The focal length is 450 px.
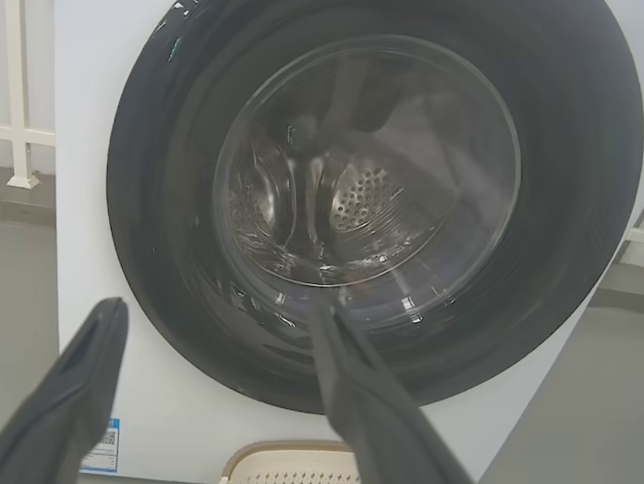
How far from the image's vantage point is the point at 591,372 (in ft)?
3.83

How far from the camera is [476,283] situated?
50.9 centimetres

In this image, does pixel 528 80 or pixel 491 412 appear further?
pixel 491 412

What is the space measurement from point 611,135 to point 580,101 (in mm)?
41

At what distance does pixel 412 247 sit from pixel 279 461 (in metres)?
0.30

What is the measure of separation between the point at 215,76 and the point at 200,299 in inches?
8.29

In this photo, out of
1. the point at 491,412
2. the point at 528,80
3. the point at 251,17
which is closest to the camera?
the point at 251,17

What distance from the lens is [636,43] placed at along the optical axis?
0.44m

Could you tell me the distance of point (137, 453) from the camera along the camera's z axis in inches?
21.34

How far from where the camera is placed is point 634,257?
5.577ft

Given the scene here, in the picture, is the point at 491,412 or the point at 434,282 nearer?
the point at 434,282

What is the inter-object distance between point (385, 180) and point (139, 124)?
264 millimetres

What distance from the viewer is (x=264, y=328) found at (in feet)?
1.55

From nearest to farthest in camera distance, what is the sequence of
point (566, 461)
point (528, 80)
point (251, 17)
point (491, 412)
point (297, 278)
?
point (251, 17) → point (528, 80) → point (297, 278) → point (491, 412) → point (566, 461)

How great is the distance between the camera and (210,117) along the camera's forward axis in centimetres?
38.1

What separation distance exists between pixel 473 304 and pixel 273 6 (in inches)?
13.75

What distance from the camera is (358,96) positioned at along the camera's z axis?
0.44 metres

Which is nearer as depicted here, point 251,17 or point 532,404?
point 251,17

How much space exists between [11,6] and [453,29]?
916 mm

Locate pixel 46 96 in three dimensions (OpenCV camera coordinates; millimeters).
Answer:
(-627, -334, 944)

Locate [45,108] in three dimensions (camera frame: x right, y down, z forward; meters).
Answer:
(-0.640, -0.311, 0.960)

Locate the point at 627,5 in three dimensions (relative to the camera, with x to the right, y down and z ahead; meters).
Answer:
(0.258, -0.202, 0.427)

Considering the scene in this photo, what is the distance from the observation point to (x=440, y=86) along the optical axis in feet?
1.44
